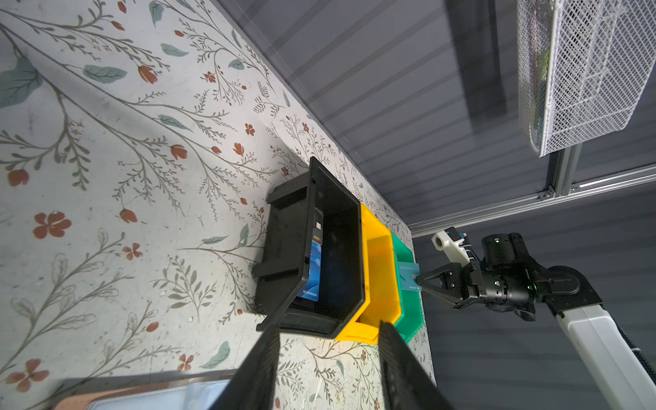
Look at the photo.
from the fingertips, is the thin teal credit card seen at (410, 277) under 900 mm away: Yes
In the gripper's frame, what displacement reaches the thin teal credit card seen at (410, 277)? 162 mm to the right, 233 mm down, 278 mm forward
